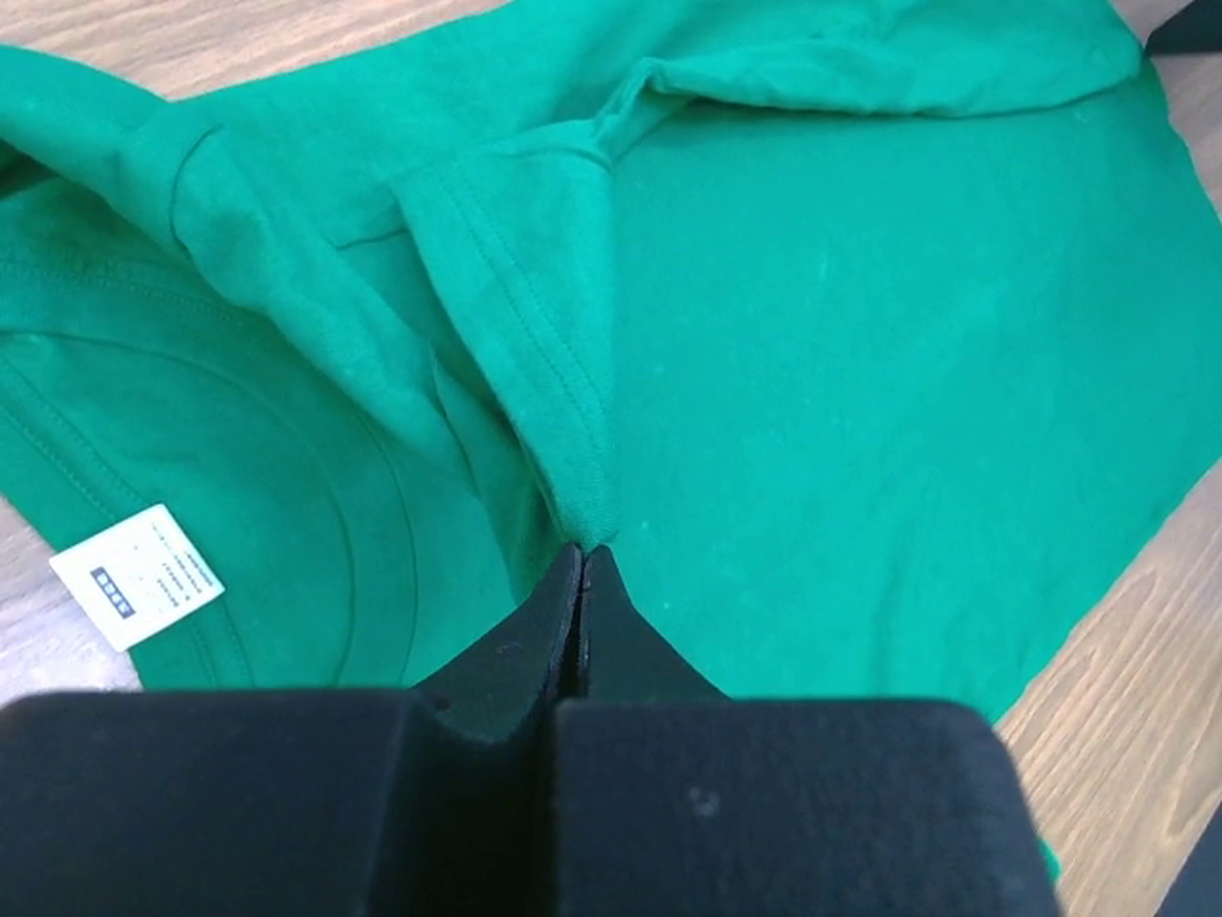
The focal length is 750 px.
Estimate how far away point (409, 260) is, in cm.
25.1
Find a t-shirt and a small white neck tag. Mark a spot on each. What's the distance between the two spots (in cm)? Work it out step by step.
T-shirt: at (812, 306), depth ≈ 32.5 cm
Small white neck tag: at (138, 577), depth ≈ 20.4 cm
Gap across the image ≈ 23.9 cm
Depth gap = 32.5 - 20.4 = 12.1 cm
Total distance = √(gap across the image² + depth gap²) = √(23.9² + 12.1²) = 26.8 cm
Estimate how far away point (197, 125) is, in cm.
20.8
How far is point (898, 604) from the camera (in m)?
0.318
